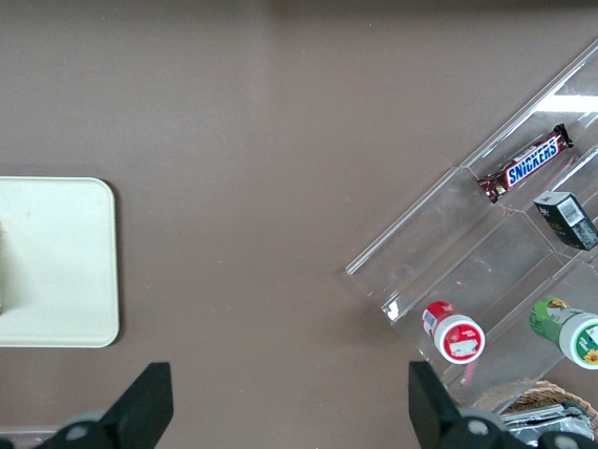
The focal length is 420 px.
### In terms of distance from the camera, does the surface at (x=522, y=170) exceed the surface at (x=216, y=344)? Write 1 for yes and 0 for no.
0

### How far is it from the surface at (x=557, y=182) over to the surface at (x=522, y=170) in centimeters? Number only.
4.6

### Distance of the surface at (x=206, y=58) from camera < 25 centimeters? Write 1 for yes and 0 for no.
0

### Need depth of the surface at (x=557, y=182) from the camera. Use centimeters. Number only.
53.4

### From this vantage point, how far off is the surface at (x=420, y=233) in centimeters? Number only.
60.3

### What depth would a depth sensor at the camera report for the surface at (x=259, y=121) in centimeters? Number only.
60.2

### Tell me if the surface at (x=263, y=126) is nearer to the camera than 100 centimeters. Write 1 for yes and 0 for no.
1

